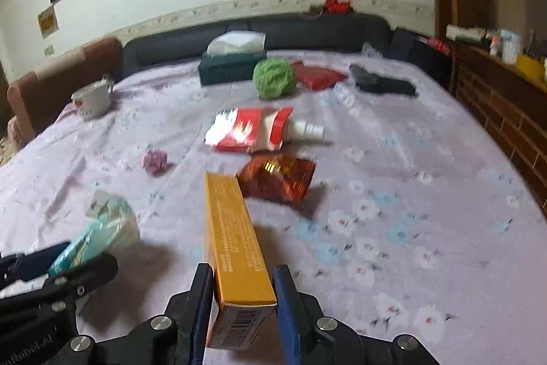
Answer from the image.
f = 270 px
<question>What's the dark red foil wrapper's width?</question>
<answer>37 mm.</answer>
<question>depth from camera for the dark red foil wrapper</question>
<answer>204 mm.</answer>
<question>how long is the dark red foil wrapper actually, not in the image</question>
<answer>57 mm.</answer>
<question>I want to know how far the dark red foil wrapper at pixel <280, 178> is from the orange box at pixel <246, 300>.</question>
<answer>126 mm.</answer>
